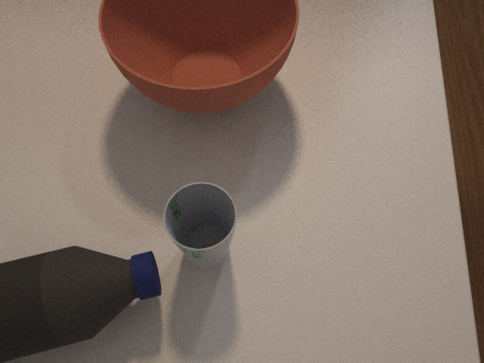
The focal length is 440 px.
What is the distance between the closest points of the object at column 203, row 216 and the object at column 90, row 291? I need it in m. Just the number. 0.017
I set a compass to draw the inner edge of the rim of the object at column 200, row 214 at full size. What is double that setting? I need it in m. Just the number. 0.044
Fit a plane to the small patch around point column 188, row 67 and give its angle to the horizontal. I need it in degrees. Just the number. 0
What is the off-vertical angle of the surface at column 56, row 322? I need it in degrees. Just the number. 46
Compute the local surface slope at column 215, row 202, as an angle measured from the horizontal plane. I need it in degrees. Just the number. 84
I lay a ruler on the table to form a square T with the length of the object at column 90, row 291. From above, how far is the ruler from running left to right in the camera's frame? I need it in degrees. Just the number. 75
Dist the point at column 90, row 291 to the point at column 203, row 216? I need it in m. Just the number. 0.096
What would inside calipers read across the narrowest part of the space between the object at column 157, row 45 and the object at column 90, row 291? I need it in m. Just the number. 0.106
